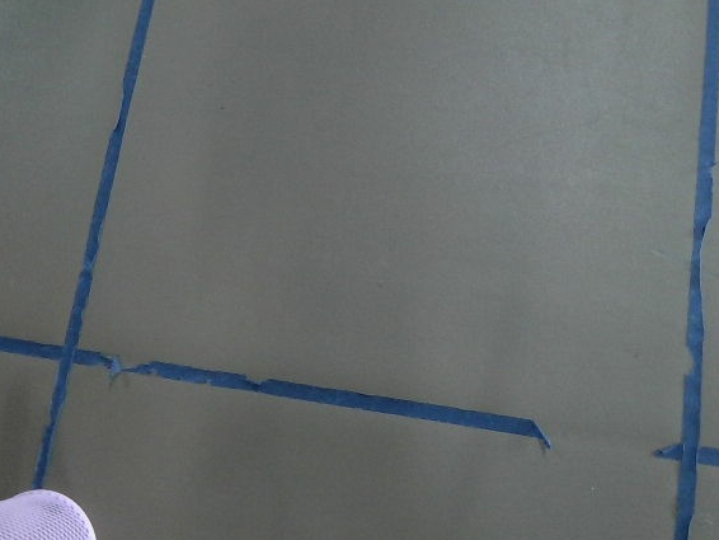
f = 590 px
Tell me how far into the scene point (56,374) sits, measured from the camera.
0.396 metres
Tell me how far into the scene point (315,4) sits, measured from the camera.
0.427 metres
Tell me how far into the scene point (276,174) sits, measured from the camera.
0.406 metres
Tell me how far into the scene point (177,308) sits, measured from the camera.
0.396 metres
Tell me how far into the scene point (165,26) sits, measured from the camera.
0.438 metres
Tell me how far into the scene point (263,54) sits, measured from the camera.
0.424 metres
